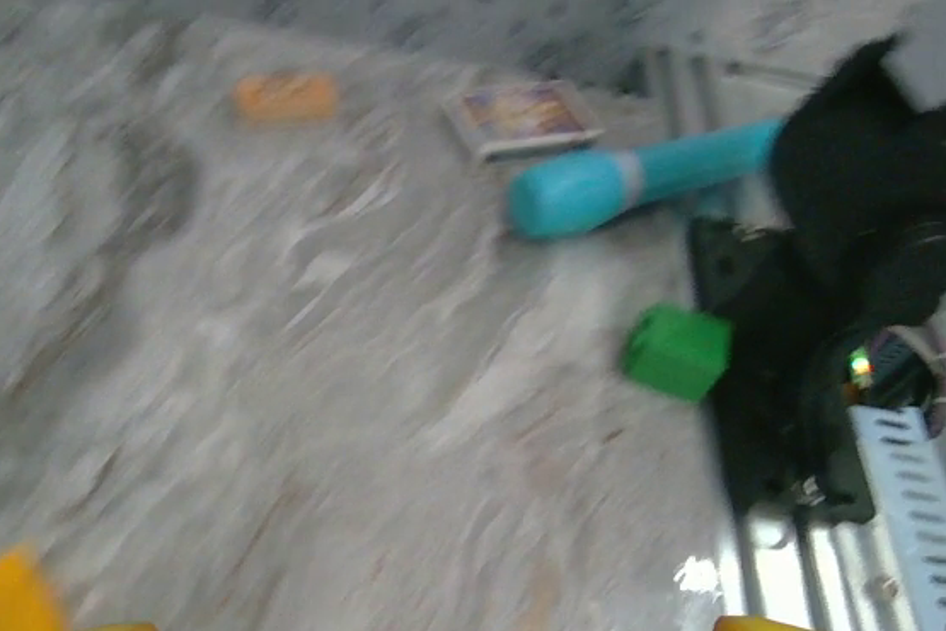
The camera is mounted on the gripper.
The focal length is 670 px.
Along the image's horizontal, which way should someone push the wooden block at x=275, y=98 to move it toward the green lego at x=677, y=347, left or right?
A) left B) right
B) right
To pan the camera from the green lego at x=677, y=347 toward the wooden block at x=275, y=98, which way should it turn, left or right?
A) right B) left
B) left
